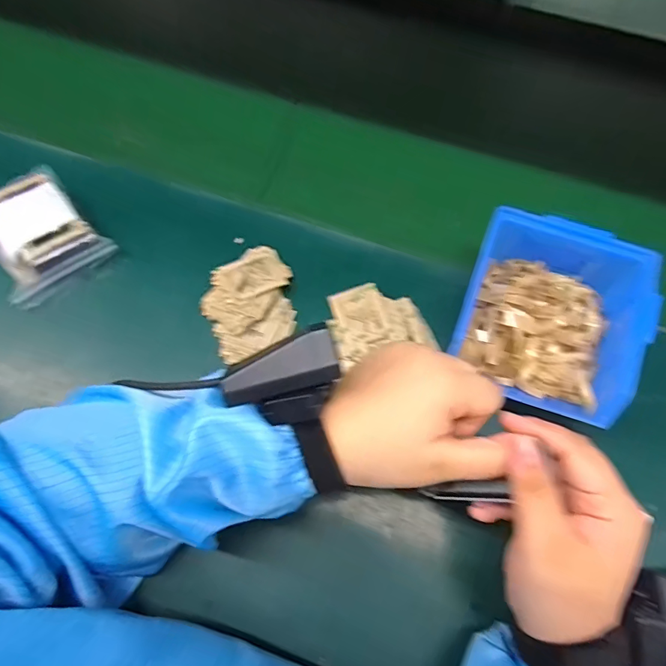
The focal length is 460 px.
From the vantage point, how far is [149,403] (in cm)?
27.3

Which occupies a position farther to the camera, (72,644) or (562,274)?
(562,274)

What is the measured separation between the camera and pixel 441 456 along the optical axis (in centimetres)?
25.0

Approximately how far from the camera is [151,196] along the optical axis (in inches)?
15.63

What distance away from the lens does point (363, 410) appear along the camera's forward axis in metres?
0.262

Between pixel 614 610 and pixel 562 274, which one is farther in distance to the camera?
pixel 562 274

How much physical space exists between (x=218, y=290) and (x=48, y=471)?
0.190 m

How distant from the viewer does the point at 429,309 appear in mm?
408

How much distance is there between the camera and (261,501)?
0.250 m

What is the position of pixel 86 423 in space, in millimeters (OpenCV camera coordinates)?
(-150, 58, 279)

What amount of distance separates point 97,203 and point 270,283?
0.523 ft

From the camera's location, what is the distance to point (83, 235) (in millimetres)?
398

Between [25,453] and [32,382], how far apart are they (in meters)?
0.141

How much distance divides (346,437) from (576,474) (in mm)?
127

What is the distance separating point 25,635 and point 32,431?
11.9 centimetres

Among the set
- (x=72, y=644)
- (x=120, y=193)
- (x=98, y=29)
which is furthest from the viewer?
(x=98, y=29)

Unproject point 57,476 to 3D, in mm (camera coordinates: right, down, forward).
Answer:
(-157, 84, 256)

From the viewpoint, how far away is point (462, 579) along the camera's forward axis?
0.321 meters

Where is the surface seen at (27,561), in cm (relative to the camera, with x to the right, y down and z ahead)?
(-16.2, 12.3, 23.3)

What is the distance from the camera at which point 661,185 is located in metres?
0.684

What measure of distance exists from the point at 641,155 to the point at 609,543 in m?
0.667

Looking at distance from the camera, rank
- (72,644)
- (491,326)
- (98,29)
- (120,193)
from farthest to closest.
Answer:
(98,29) > (120,193) > (491,326) > (72,644)

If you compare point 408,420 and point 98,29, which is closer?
point 408,420
